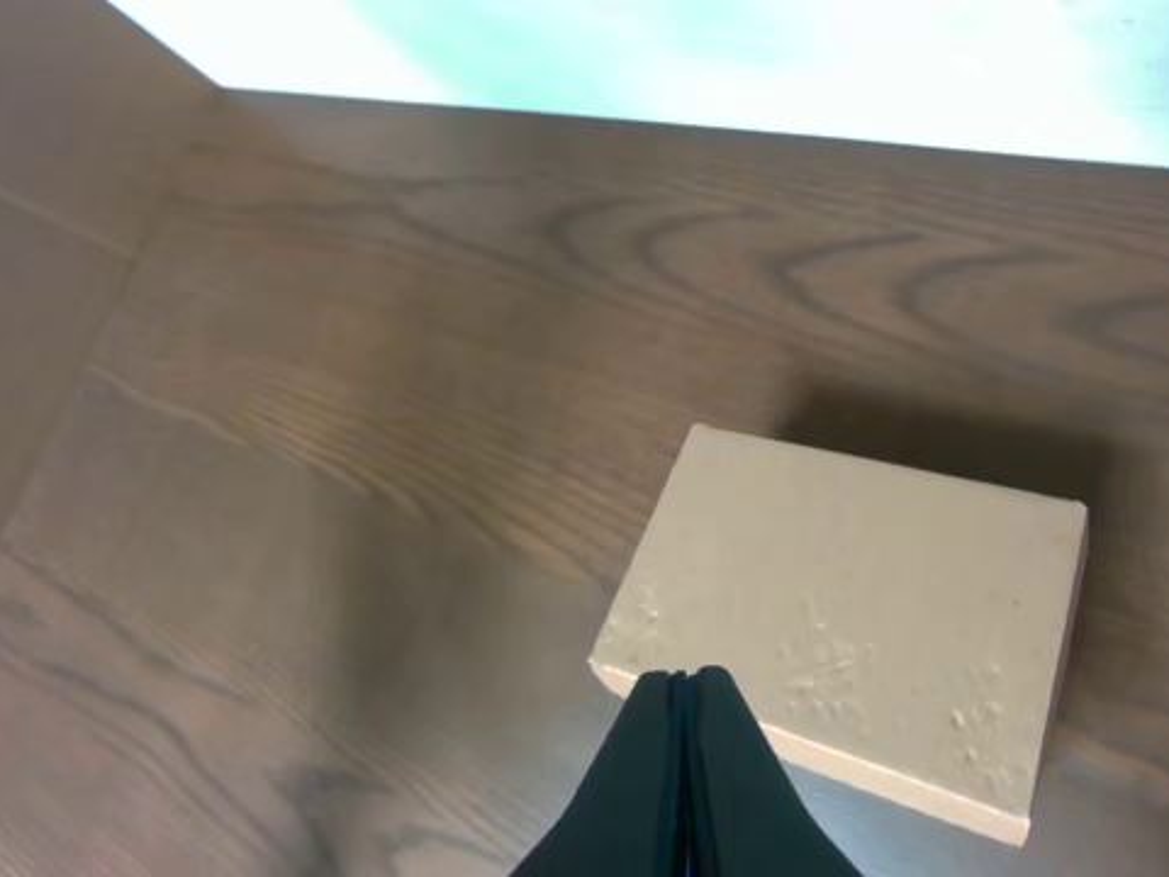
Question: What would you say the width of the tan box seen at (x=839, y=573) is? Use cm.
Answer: I'd put it at 20.4 cm.

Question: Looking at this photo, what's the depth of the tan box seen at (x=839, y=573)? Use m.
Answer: 0.374 m or so.

